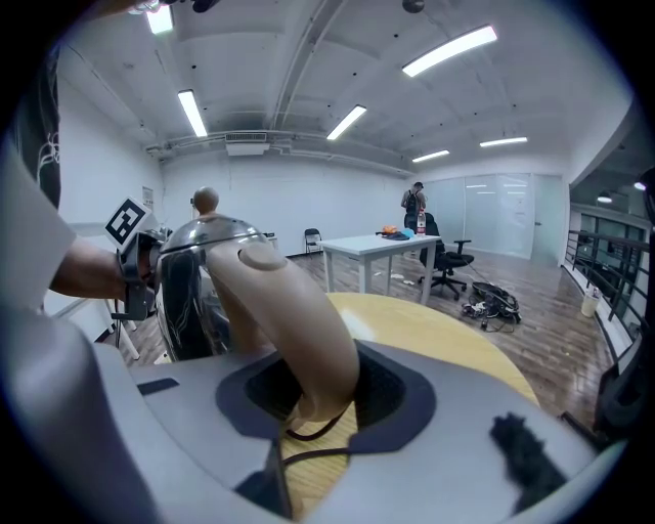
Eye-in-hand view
### The spot at pixel (365,208) or the spot at pixel (225,195): which one is nearer the camera?
The spot at pixel (225,195)

### Estimate the distance from the camera to the tan curved handle located at (298,328).
0.07 metres

### How far is the spot at pixel (365,208) to the tan curved handle located at (298,328)?
5.37 metres

### Distance of the spot at pixel (322,218) from the lens?
4.45 metres

